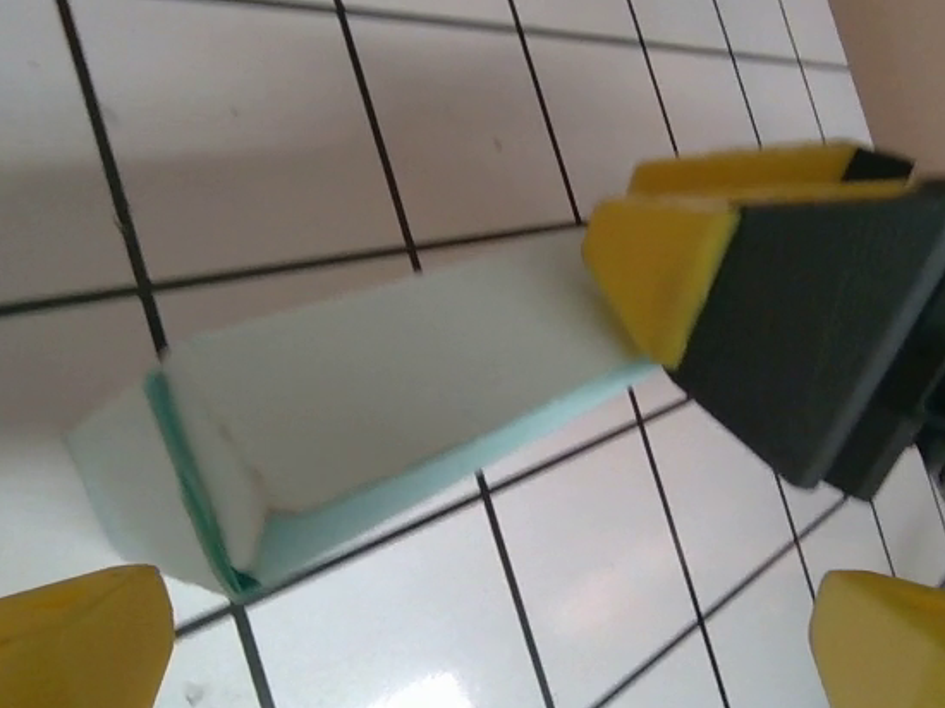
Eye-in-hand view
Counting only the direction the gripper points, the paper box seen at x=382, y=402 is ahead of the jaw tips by 3 centimeters.
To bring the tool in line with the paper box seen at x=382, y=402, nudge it left.
